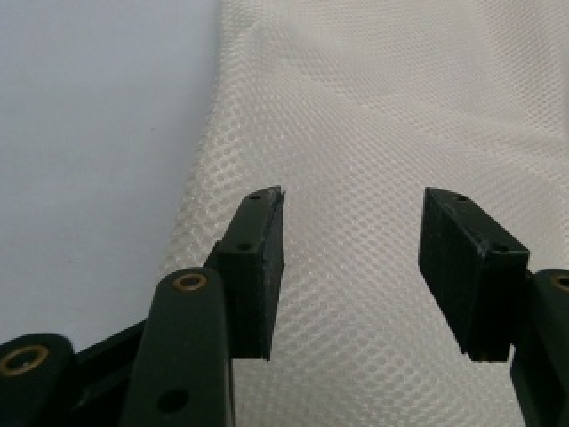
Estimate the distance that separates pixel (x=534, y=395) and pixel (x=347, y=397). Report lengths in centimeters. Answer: About 8.2cm.
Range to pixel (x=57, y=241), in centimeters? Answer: About 16.1cm.
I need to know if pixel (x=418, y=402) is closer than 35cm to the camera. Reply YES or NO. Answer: YES.
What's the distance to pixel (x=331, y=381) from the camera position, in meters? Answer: About 0.138m.
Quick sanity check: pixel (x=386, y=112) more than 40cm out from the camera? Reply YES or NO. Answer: NO.
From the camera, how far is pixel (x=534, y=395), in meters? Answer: About 0.065m.
